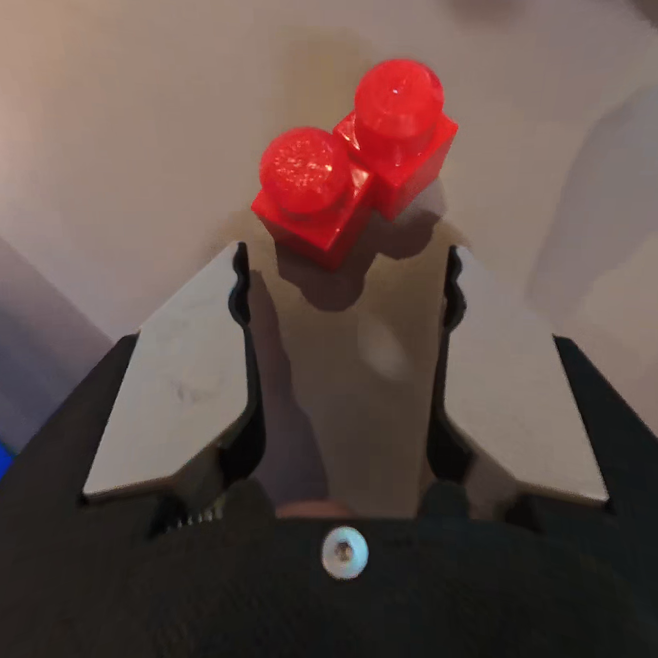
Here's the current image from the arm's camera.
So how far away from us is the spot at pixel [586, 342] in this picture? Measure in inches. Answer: 6.0
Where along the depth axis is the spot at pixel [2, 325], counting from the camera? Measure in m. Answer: 0.176
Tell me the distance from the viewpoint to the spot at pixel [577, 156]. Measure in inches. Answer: 6.1
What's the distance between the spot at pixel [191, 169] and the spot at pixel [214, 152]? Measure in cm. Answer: 1.3
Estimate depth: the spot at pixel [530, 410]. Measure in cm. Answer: 7.3
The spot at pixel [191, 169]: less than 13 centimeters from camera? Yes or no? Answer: No
